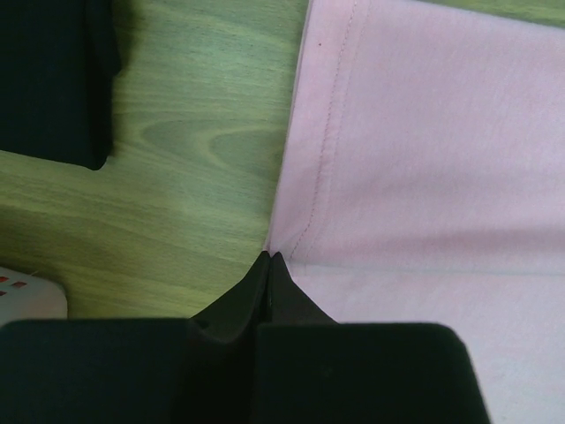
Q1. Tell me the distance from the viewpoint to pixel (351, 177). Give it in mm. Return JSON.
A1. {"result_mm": 174}

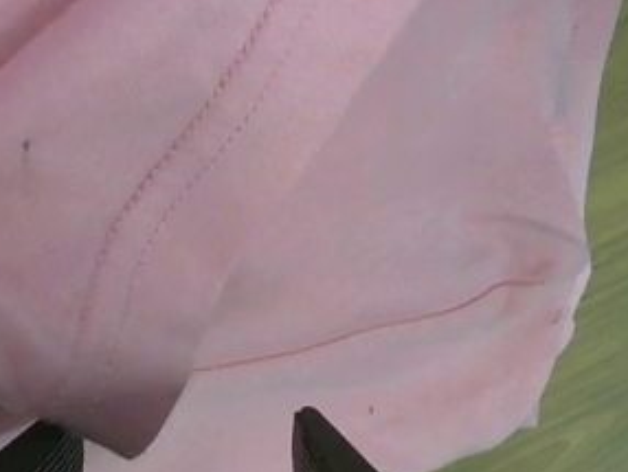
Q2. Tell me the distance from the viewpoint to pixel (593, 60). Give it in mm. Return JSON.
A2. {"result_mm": 236}

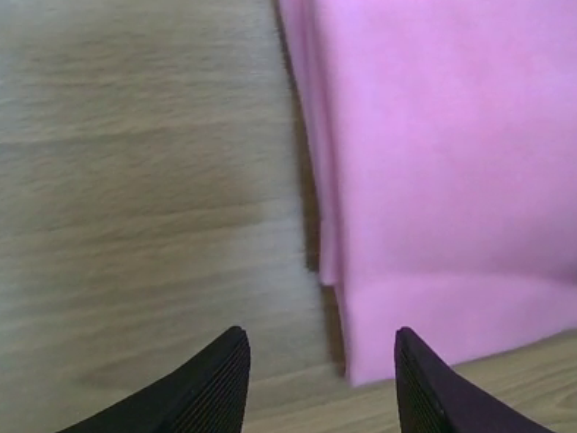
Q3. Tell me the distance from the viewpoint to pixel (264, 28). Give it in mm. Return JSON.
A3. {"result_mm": 186}

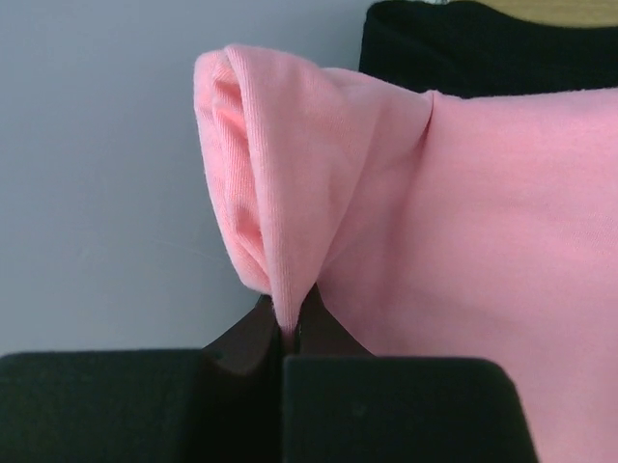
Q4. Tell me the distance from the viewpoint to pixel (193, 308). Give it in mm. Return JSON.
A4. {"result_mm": 270}

